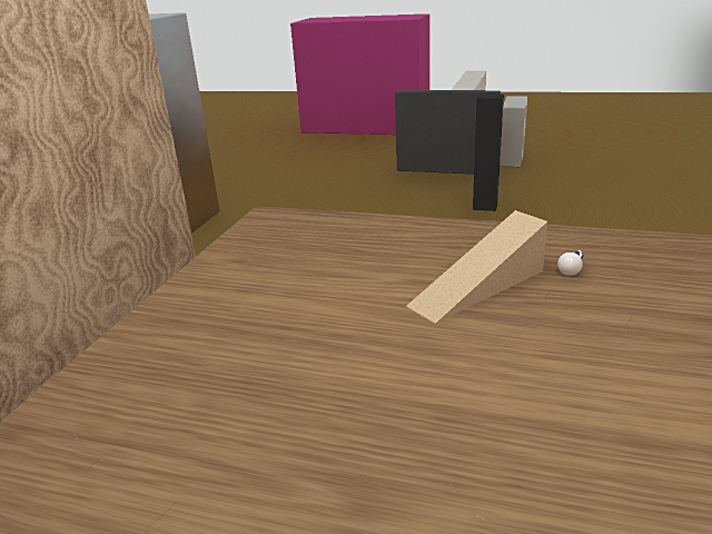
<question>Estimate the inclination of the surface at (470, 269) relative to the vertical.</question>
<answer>70 degrees</answer>
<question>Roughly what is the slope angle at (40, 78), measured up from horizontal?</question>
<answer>90 degrees</answer>
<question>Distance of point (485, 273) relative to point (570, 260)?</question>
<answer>10.8 centimeters</answer>
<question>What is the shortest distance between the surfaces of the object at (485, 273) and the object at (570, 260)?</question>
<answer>1.6 centimeters</answer>
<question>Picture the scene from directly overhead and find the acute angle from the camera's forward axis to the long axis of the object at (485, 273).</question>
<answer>55 degrees</answer>
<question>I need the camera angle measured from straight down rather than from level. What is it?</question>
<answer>63 degrees</answer>
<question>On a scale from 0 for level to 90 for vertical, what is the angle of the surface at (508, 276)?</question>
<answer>90 degrees</answer>
